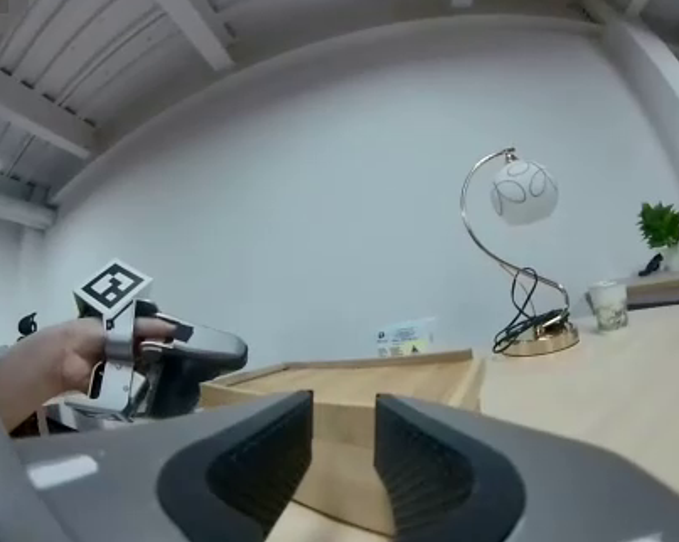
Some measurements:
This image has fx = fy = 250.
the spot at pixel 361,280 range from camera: 1.193 m
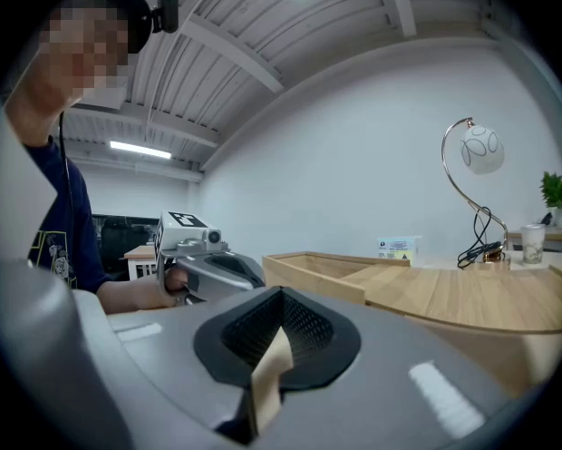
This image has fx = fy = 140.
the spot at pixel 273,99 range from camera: 1.458 m
